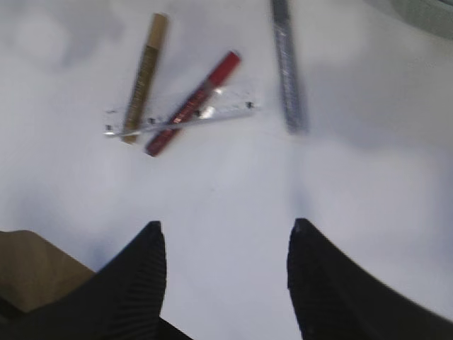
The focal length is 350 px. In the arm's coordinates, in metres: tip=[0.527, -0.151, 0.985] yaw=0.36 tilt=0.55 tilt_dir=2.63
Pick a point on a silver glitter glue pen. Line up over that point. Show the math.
Silver glitter glue pen: at (294, 118)
Where the gripper would land: (301, 182)
Error right in the picture ≈ -0.005 m
Error up in the picture ≈ 0.054 m
Picture right, in the arm's axes = (cos(yaw), sin(yaw)) = (cos(0.36), sin(0.36)) = (0.936, 0.352)
Picture up, in the arm's axes = (-sin(yaw), cos(yaw)) = (-0.352, 0.936)
Move = error right × picture right + error up × picture up = -0.005 × (0.936, 0.352) + 0.054 × (-0.352, 0.936) = (-0.024, 0.049) m
Target = tip + move = (0.527, -0.151) + (-0.024, 0.049) = (0.503, -0.102) m
Length of the move = √((-0.024)² + 0.049²) = 0.055 m
Lined up to begin with (within 0.02 m)? 0.055 ≥ 0.02, so no
